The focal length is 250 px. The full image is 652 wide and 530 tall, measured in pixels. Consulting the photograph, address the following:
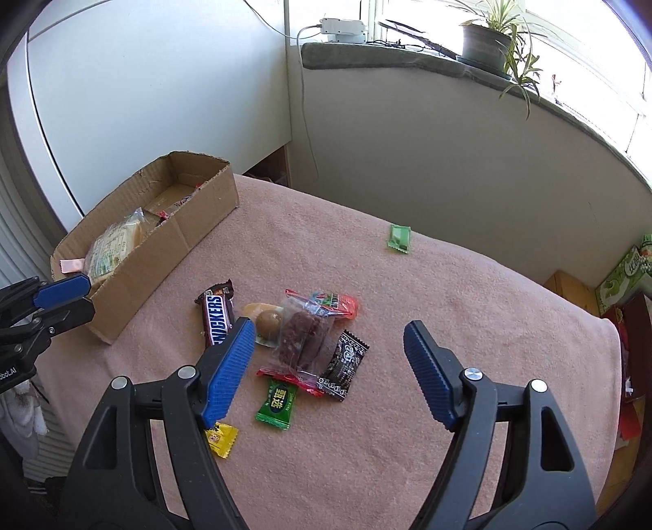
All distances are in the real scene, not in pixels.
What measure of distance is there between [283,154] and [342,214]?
1.902 feet

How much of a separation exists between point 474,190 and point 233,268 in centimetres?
59.2

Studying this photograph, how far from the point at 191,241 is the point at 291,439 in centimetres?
22.8

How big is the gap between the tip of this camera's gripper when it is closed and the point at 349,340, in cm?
7.0

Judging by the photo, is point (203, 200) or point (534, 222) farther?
point (534, 222)

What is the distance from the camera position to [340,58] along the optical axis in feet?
1.586

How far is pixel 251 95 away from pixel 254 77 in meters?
0.048

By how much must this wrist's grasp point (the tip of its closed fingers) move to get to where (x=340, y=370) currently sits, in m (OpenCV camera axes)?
(0.008, 0.046, 0.042)

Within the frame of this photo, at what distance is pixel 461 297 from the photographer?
223 millimetres

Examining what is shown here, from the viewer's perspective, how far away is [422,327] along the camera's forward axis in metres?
0.102

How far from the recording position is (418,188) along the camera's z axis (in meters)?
0.632

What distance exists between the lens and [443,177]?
1.880 ft

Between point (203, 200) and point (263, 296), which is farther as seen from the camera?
point (203, 200)

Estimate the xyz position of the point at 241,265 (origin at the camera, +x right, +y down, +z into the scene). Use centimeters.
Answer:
(-8.9, 0.8, 25.2)

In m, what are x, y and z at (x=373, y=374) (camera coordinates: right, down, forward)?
(0.036, 0.092, 0.182)

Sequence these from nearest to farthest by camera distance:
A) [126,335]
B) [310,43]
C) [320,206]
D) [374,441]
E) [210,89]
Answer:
[374,441]
[126,335]
[320,206]
[210,89]
[310,43]

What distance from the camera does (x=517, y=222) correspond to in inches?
21.02

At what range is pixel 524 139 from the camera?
396 mm

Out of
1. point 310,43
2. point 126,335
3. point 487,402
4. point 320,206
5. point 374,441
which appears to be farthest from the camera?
point 310,43

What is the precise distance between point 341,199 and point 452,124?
1.360 ft

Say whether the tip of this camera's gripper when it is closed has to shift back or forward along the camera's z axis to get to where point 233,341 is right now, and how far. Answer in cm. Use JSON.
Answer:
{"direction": "back", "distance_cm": 3.7}

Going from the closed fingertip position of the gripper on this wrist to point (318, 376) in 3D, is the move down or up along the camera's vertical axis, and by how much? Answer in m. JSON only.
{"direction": "down", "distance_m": 0.049}

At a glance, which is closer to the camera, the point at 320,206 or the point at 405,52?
the point at 320,206

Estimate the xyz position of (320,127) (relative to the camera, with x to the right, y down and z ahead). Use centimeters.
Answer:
(-1.8, -36.8, 64.7)

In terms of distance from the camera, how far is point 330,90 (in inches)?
21.91

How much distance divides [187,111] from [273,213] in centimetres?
32.7

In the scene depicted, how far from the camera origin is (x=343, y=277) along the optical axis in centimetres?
24.3
